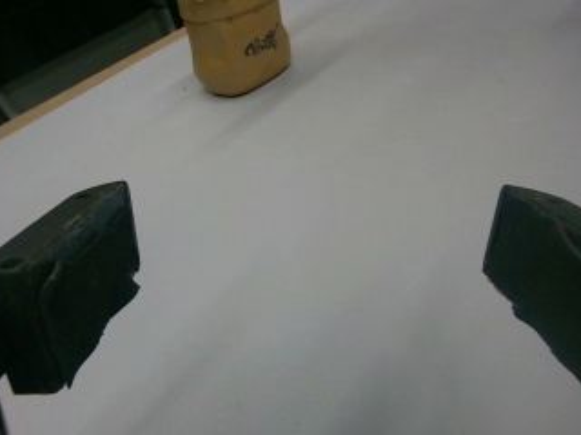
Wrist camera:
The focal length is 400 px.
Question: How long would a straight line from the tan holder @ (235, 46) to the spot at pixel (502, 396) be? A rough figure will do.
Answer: It comes to 11 in.

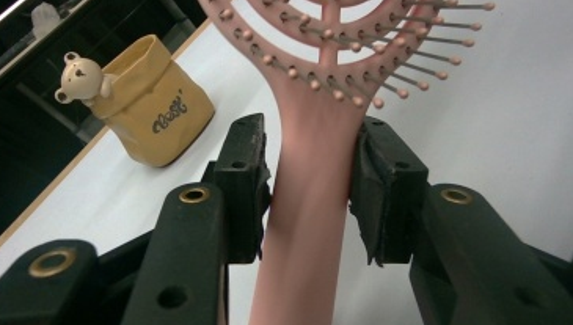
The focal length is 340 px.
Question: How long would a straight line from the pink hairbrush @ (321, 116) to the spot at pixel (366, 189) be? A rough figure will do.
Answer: It comes to 1 in.

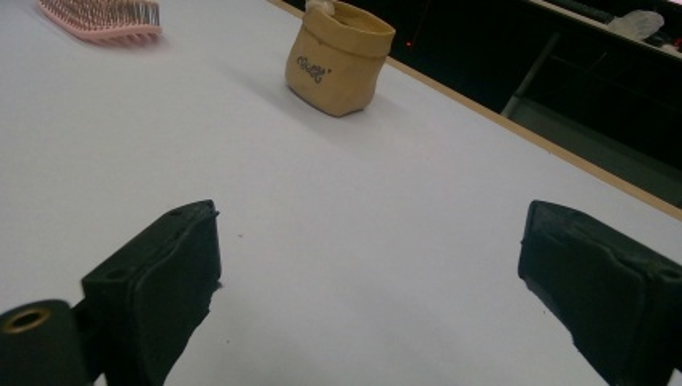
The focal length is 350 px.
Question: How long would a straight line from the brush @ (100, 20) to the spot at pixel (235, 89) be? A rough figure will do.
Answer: It comes to 5 in.

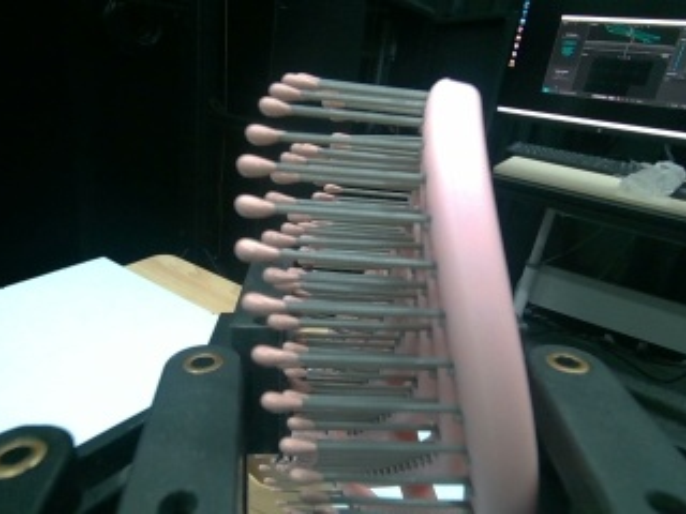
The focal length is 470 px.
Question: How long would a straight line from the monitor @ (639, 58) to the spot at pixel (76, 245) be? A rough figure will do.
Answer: It comes to 64 in.

